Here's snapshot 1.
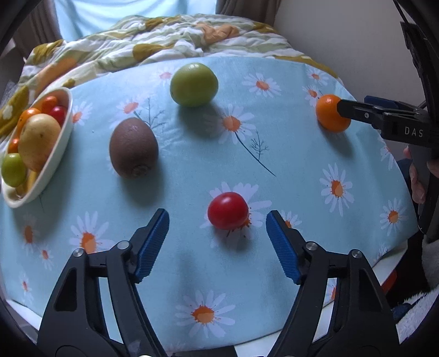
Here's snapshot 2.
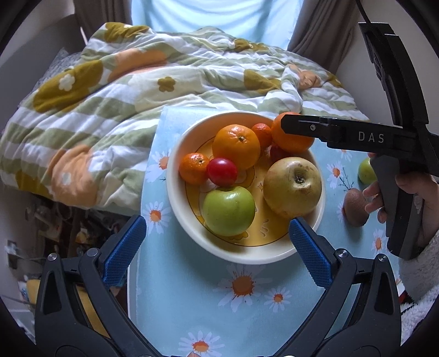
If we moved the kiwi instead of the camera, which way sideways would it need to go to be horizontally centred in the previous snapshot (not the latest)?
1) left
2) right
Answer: 2
